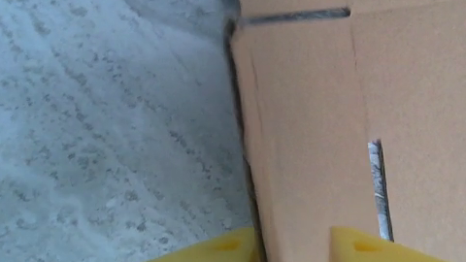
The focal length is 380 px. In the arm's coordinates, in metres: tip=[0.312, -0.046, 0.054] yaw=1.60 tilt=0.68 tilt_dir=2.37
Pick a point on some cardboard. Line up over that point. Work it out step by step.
Cardboard: at (441, 64)
Going straight down, the gripper lands at: (234, 209)
Offset right in the image ~ 0.101 m
Offset up in the image ~ 0.054 m
Image right, in the arm's axes = (cos(yaw), sin(yaw)) = (cos(1.60), sin(1.60)) = (-0.029, 1.000)
Image up, in the arm's axes = (-sin(yaw), cos(yaw)) = (-1.000, -0.029)
Move = offset right * image right + offset up * image up = 0.101 * (-0.029, 1.000) + 0.054 * (-1.000, -0.029) = (-0.057, 0.099) m
Target = tip + move = (0.312, -0.046) + (-0.057, 0.099) = (0.255, 0.053) m
Length of the move = sqrt((-0.057)**2 + 0.099**2) = 0.114 m
Lined up before moving (within 0.02 m)? 0.114 >= 0.02, so no
